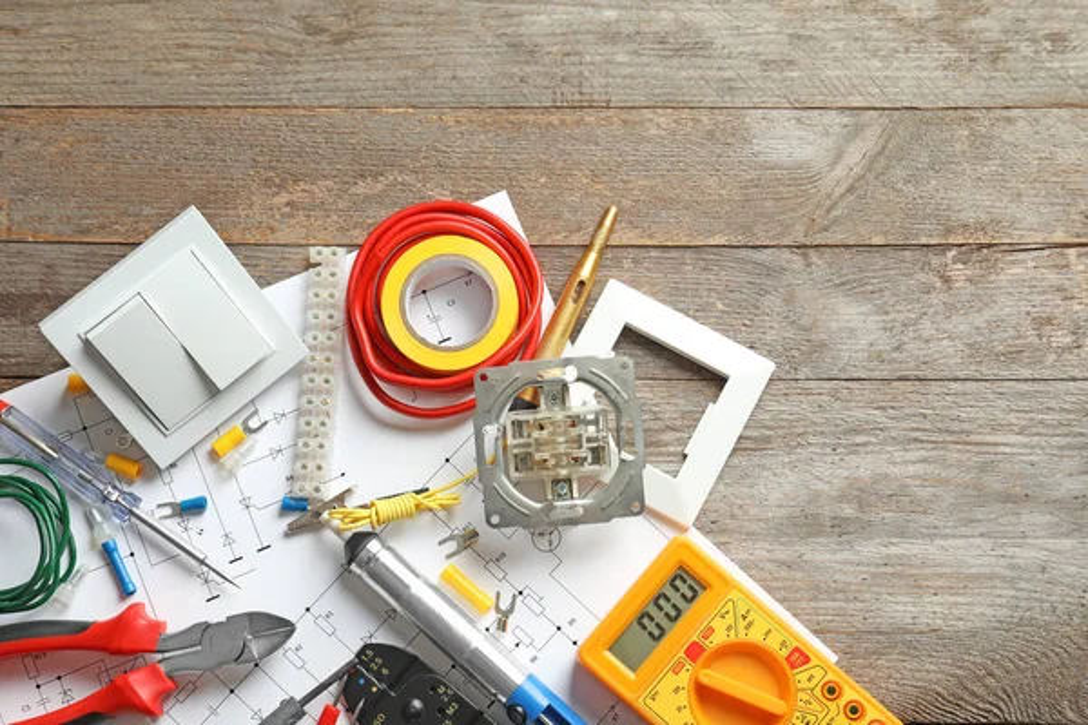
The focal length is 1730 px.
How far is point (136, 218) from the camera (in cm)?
78.9
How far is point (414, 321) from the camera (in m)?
0.786
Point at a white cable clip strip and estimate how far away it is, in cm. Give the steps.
Pixel: (320, 372)
Opposite edges: (310, 497), (329, 247)
Size in pixels = √((329 − 310)² + (497 − 247)²) = 251 px
True size ≈ 11.3 cm
Distance = focal length × true size ÷ size in pixels = 1730 × 11.3 ÷ 251 = 77.9 cm
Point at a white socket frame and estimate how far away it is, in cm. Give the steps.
Pixel: (717, 414)
Opposite edges: (615, 280), (717, 479)
Size in pixels = √((717 − 615)² + (479 − 280)²) = 224 px
True size ≈ 10.1 cm
Distance = focal length × true size ÷ size in pixels = 1730 × 10.1 ÷ 224 = 78.0 cm
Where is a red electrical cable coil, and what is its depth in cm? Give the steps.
Pixel: (372, 283)
Opposite edges: (374, 396), (494, 214)
Size in pixels = √((494 − 374)² + (396 − 214)²) = 218 px
True size ≈ 9.7 cm
Distance = focal length × true size ÷ size in pixels = 1730 × 9.7 ÷ 218 = 77.0 cm
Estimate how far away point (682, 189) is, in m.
0.794
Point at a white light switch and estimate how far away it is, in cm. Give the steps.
Pixel: (174, 338)
Opposite edges: (66, 359), (280, 314)
Size in pixels = √((280 − 66)² + (359 − 314)²) = 219 px
True size ≈ 9.5 cm
Distance = focal length × true size ÷ size in pixels = 1730 × 9.5 ÷ 219 = 75.0 cm
